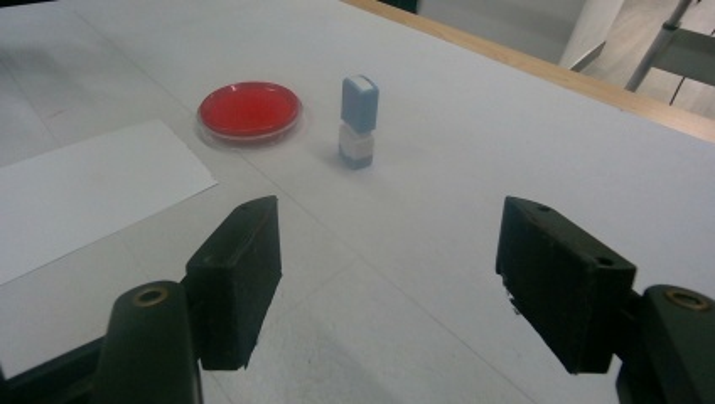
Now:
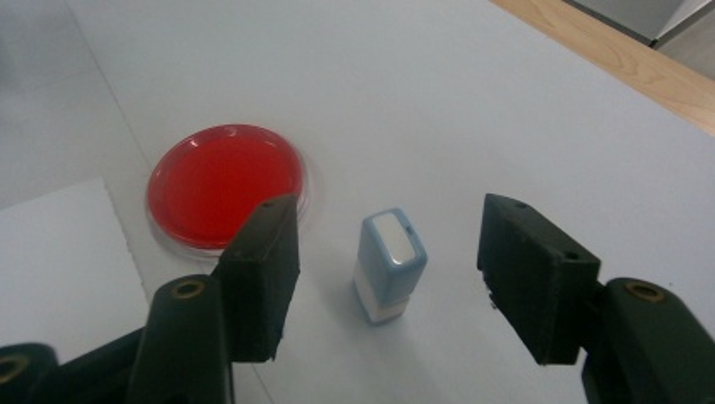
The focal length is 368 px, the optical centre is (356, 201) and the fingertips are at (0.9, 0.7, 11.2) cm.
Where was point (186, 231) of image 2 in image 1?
[229, 130]
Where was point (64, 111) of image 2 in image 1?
[125, 89]
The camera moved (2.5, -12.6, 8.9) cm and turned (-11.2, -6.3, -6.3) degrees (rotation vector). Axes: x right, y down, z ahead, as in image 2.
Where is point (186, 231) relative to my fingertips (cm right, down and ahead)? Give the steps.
Same point in image 1: (229, 130)
Lens distortion: small
Corrected for the turn = (229, 130) rotated by (11.2, 6.3, 6.3) degrees = (279, 43)
Shift in y = 43 - 231 = -188 px
Pixels from centre = 43 - 201 = -158 px
Depth = (focal length * move down - pixels from centre * move ahead) / shift = (368 * (-12.6) - (-158) * 8.9) / (-188) = (-4636.8 - (-1406.2)) / (-188) = -3230.6 / (-188) = 17.2 cm
Right of the camera = (x - centre x) * depth / focal length = (186 - 356) * 17.2 / 368 = -7.9 cm
Down from the camera = (y - centre y) * depth / focal length = (231 - 201) * 17.2 / 368 = 1.4 cm
From the fingertips = (right, down, depth) - fingertips = (-7.9, 1.4, 17.2) - (0.9, 0.7, 11.2) = (-8.8, 0.7, 6.0) cm
Is that point where the fingertips would close? no
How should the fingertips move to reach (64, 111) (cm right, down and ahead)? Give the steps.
Same point in image 1: (125, 89)
Lens distortion: small
Corrected for the turn = (125, 89) rotated by (11.2, 6.3, 6.3) degrees = (178, -10)
Shift in y = -10 - 111 = -121 px
Pixels from centre = -10 - 201 = -211 px
Depth = (focal length * move down - pixels from centre * move ahead) / shift = (368 * (-12.6) - (-211) * 8.9) / (-121) = (-4636.8 - (-1877.9)) / (-121) = -2758.9 / (-121) = 22.8 cm
Right of the camera ≈ -18.3 cm
Down from the camera ≈ -5.6 cm
From the fingertips = (right, down, depth) - fingertips = (-18.3, -5.6, 22.8) - (0.9, 0.7, 11.2) = (-19.2, -6.3, 11.6) cm
Is that point where the fingertips would close? no
